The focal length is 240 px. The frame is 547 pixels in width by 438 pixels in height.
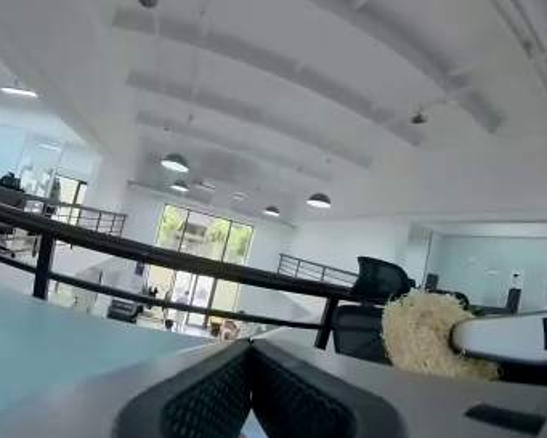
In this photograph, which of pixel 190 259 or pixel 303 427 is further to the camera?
pixel 190 259

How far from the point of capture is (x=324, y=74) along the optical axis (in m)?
3.30

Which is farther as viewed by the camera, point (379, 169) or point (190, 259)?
point (379, 169)

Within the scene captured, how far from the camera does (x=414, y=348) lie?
0.15 metres

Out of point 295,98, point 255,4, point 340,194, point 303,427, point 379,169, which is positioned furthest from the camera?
point 340,194

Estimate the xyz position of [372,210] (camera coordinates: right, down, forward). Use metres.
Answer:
(2.274, -0.184, 5.341)

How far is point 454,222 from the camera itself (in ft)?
12.14

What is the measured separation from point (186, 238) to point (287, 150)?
3535mm

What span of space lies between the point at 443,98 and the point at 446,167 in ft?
5.21

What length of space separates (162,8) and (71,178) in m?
3.84

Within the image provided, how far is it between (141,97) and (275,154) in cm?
333.5

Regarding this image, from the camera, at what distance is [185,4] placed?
89.61 inches

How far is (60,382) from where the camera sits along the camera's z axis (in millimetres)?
316

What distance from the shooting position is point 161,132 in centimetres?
536.3

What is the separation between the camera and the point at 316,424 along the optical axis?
0.06 metres

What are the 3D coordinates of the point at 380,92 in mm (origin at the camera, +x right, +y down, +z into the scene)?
(1676, -1937, 3333)

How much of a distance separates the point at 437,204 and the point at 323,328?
13.516ft

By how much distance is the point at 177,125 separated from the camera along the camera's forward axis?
5189 millimetres

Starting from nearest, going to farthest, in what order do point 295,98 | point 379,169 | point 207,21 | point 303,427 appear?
point 303,427, point 207,21, point 295,98, point 379,169

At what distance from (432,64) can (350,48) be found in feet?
3.40

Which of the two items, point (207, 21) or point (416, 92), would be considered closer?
point (207, 21)

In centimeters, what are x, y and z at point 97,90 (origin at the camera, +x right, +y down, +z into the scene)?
(-283.6, -212.3, 305.3)

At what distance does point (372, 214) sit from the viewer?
17.397ft
